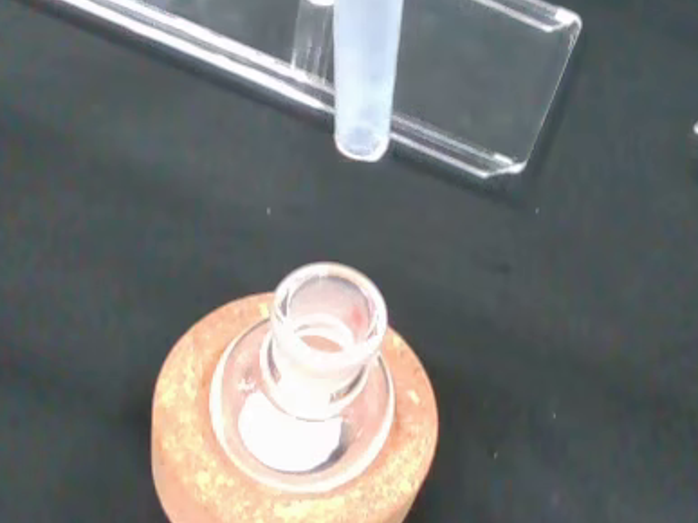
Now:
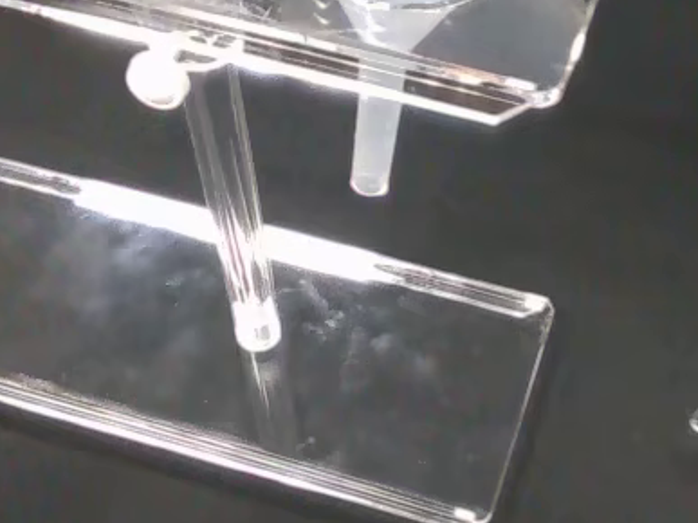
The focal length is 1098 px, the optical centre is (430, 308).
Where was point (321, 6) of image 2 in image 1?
out of view
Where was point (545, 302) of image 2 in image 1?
[574, 18]
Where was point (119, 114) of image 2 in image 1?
out of view
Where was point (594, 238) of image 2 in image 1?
out of view
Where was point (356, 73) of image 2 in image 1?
out of view
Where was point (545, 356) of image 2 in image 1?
[571, 61]
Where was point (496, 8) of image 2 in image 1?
out of view
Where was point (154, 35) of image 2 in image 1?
out of view
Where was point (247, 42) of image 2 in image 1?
out of view
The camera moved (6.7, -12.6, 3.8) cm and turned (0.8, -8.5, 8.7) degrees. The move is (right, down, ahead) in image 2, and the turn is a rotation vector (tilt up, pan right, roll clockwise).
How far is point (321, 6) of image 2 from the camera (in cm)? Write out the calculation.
Same point in image 1: out of view, so can't triangulate
Depth by eye ≈ 23.3 cm
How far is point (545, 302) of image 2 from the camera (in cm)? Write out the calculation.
Same point in image 1: (574, 18)
Lens distortion: small
Without the rotation = (574, 18) rotated by (-0.8, 8.5, -8.7) degrees = (696, -5)
Disparity in y = -5 - 302 = -307 px
Pixels from centre = -5 - 308 = -313 px
Depth = (focal length * move down - pixels from centre * move ahead) / disparity = (1098 * (-12.6) - (-313) * 3.8) / (-307) = (-13834.8 - (-1189.4)) / (-307) = -12645.4 / (-307) = 41.2 cm
